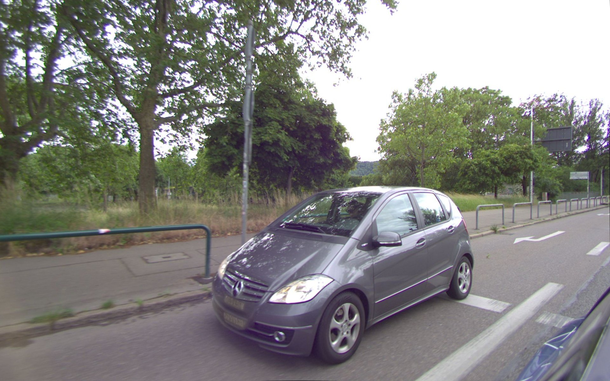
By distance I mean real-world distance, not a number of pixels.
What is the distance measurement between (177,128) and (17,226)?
7.69 metres

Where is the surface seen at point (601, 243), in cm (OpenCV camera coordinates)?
(864, 155, 908)

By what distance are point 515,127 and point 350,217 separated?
3843 centimetres

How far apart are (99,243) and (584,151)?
8495 centimetres

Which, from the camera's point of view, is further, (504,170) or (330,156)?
(504,170)

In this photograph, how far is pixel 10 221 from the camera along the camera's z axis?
6.81 metres

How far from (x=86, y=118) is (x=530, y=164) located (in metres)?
31.2

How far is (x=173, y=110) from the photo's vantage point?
914 cm

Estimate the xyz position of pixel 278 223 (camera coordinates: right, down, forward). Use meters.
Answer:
(-0.30, 0.48, 4.27)

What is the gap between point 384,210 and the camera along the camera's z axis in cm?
345

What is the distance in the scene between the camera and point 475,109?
111 ft

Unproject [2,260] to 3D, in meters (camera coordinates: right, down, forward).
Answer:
(-5.35, 1.28, 5.65)

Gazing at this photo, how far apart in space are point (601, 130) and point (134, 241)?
8185 centimetres

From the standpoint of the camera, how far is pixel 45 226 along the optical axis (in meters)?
7.03

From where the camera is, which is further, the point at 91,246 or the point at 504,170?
the point at 504,170

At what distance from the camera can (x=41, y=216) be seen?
23.5 ft

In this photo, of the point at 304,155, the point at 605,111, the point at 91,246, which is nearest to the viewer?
the point at 91,246

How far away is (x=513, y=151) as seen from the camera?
25702mm

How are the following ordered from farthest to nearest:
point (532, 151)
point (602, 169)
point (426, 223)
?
point (602, 169) → point (532, 151) → point (426, 223)

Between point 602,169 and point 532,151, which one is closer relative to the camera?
point 532,151

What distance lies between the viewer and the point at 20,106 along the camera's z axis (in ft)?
52.0

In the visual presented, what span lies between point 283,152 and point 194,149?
21.9ft

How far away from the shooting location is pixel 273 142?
10002 mm
